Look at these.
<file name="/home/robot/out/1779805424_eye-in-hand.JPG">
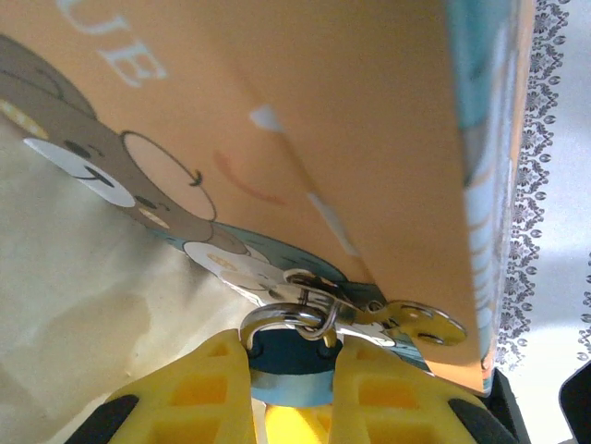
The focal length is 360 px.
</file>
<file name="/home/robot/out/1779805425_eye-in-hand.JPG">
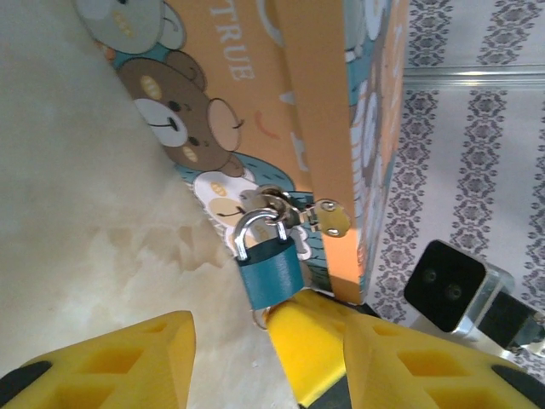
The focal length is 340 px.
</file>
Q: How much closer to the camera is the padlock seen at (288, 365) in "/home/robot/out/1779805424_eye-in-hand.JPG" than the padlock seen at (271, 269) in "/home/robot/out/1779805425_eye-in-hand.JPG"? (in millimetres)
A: 48
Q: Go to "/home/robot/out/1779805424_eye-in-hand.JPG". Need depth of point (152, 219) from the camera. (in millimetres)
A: 78
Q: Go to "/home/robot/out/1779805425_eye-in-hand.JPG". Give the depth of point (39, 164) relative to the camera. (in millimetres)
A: 87
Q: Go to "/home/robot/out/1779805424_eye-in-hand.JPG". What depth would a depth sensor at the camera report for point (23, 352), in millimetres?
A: 67
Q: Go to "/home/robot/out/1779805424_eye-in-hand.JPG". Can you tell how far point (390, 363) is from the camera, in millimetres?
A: 76
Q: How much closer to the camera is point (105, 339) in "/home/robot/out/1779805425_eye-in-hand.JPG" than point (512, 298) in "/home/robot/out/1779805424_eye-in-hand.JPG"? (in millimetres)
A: 518
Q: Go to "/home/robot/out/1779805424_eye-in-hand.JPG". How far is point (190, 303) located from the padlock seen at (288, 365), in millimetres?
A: 35
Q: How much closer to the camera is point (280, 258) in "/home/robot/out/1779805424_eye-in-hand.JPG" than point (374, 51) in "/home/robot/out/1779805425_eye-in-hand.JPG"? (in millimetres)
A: 25
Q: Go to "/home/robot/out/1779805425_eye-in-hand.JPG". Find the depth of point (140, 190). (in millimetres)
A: 121
